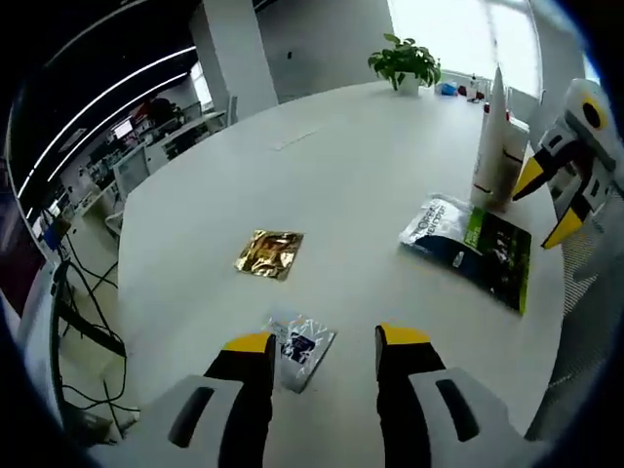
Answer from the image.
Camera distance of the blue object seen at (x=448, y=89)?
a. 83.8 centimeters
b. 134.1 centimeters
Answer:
a.
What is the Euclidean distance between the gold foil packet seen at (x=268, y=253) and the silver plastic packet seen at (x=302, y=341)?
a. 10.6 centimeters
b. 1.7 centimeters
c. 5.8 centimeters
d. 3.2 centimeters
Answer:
a.
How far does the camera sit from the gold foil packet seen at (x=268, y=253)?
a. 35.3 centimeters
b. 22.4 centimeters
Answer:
b.
